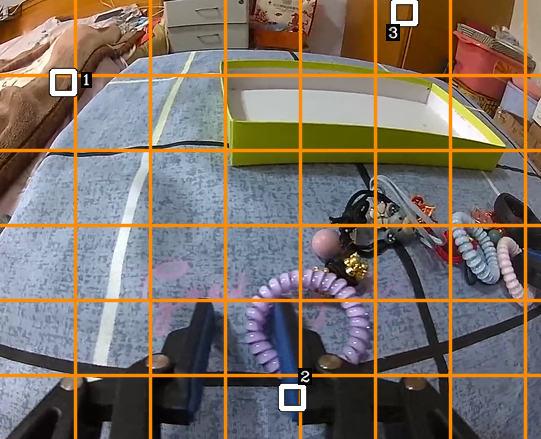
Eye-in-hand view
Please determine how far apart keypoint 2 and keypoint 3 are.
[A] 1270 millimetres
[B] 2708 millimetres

A

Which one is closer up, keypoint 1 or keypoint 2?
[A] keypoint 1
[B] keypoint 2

B

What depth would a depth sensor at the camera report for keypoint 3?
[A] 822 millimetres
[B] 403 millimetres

A

